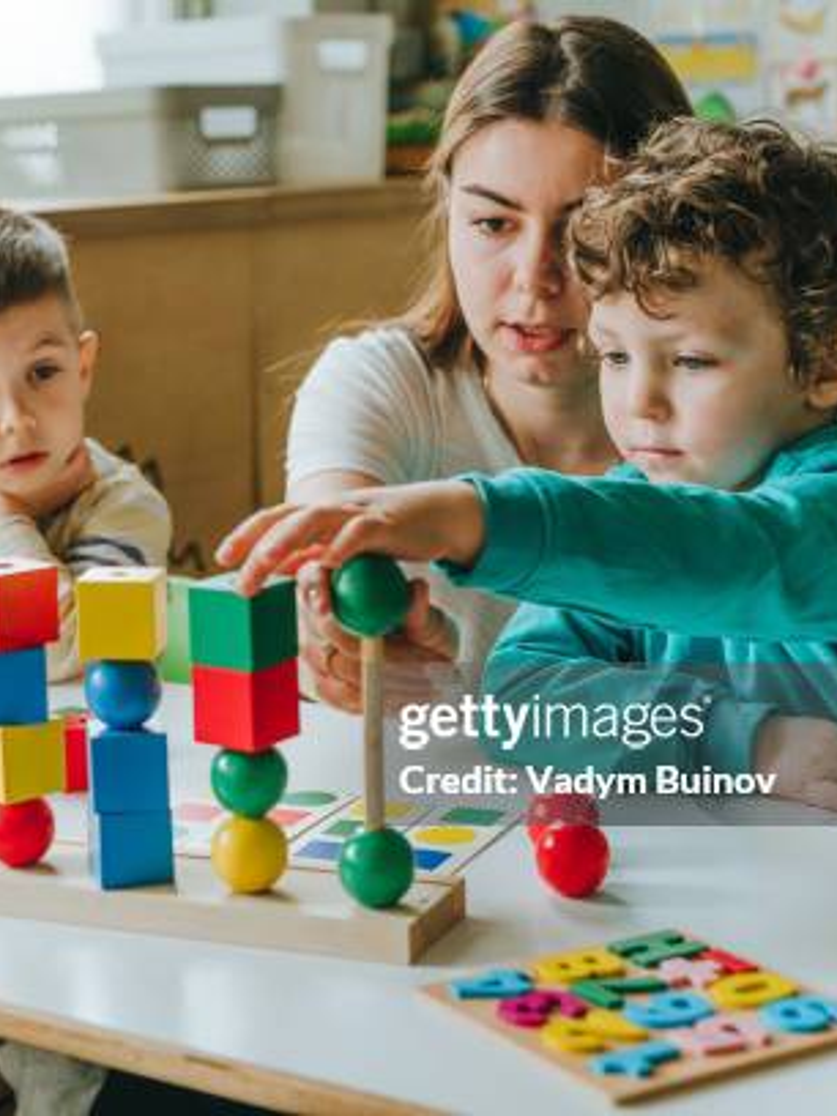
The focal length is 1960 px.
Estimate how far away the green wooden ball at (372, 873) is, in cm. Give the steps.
Opposite edges: (378, 827), (377, 909)
Real span ≈ 4.5 cm
Span in the image = sqrt((378 - 377)^2 + (909 - 827)^2) = 82 px
Depth = focal length * real span / span in the image = 1960 * 4.5 / 82 = 107.6 cm
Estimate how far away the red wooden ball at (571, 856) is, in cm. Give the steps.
Opposite edges: (533, 860), (610, 860)
Real span ≈ 4.5 cm
Span in the image = 610 - 533 = 77 px
Depth = focal length * real span / span in the image = 1960 * 4.5 / 77 = 114.5 cm
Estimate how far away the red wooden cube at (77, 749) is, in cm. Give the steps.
Opposite edges: (76, 713), (75, 794)
Real span ≈ 5.7 cm
Span in the image = sqrt((76 - 75)^2 + (794 - 713)^2) = 81 px
Depth = focal length * real span / span in the image = 1960 * 5.7 / 81 = 137.9 cm
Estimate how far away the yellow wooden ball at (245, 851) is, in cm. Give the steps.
Opposite edges: (249, 818), (249, 895)
Real span ≈ 4.4 cm
Span in the image = 895 - 818 = 77 px
Depth = focal length * real span / span in the image = 1960 * 4.4 / 77 = 112.0 cm
